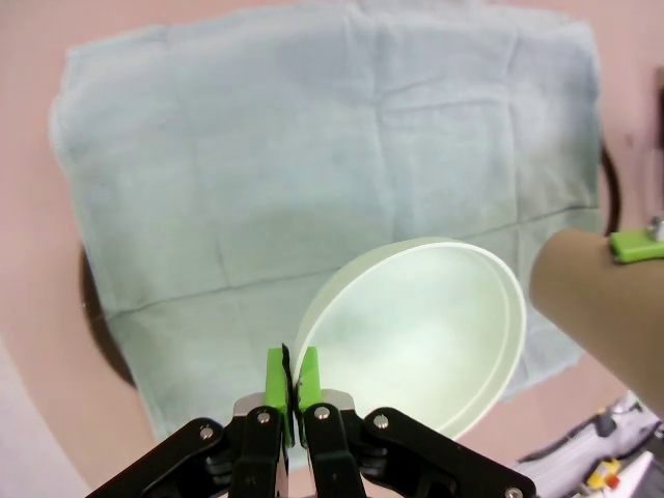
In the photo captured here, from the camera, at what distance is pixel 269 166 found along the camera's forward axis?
22.3 cm

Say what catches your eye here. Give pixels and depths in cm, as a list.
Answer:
- mat [312, 156]: 22.6 cm

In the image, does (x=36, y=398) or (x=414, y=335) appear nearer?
(x=414, y=335)

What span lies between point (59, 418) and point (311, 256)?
0.26m

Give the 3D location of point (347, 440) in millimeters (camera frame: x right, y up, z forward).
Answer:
(7, -52, 99)

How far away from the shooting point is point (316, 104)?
0.22 metres

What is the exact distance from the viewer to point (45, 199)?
0.20 m

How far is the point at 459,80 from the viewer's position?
0.23 metres

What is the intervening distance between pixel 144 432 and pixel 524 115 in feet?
1.28

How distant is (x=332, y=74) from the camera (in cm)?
21.0

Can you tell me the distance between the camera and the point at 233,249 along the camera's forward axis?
23.1 cm

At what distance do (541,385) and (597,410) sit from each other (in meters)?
0.17

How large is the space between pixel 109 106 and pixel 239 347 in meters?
0.18

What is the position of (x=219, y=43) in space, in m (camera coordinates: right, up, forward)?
(-0.060, 0.122, 0.185)

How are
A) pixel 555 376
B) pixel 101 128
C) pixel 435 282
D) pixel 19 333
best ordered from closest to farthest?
pixel 435 282, pixel 101 128, pixel 19 333, pixel 555 376

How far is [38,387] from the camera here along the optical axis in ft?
0.76

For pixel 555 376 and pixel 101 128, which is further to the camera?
pixel 555 376

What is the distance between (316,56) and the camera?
7.97 inches
